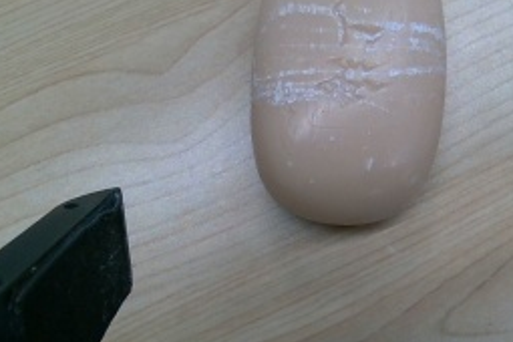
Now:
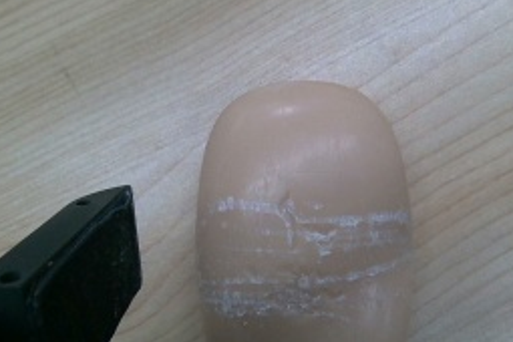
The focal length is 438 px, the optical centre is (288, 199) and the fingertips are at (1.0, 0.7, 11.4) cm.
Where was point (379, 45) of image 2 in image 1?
out of view
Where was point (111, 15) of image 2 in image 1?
out of view
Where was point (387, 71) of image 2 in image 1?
out of view
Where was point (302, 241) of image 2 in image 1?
[351, 39]
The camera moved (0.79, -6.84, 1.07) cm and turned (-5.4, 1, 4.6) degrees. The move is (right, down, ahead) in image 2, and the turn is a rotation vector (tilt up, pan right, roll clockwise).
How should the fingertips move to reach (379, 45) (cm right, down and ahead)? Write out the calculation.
Match in image 1: out of view, so can't triangulate
Estimated depth ~ 13.4 cm
Right of the camera = (x - centre x) * depth / focal length = (379 - 288) * 13.4 / 438 = 2.8 cm
Down from the camera = (y - centre y) * depth / focal length = (45 - 199) * 13.4 / 438 = -4.7 cm
From the fingertips = (right, down, depth) - fingertips = (2.8, -4.7, 13.4) - (1.0, 0.7, 11.4) = (1.8, -5.4, 2.0) cm
Between the fingers? no
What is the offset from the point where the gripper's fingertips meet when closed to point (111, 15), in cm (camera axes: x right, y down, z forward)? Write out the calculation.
Match in image 1: out of view, so can't triangulate
Estimated depth ~ 13.7 cm
Right of the camera = (x - centre x) * depth / focal length = (111 - 288) * 13.7 / 438 = -5.5 cm
Down from the camera = (y - centre y) * depth / focal length = (15 - 199) * 13.7 / 438 = -5.8 cm
From the fingertips = (right, down, depth) - fingertips = (-5.5, -5.8, 13.7) - (1.0, 0.7, 11.4) = (-6.5, -6.5, 2.3) cm
Between the fingers? no
